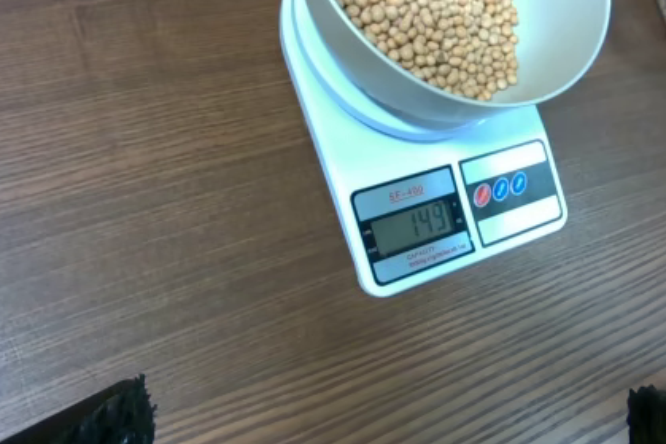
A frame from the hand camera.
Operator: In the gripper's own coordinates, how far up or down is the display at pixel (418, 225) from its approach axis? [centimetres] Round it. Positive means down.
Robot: 6
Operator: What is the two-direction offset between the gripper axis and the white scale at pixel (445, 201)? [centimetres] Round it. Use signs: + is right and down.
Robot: [2, 5]
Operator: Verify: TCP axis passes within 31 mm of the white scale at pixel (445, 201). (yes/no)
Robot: No
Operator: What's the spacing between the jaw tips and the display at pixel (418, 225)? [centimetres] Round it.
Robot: 21
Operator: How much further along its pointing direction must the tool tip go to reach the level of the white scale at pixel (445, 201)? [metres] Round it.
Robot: 0.22
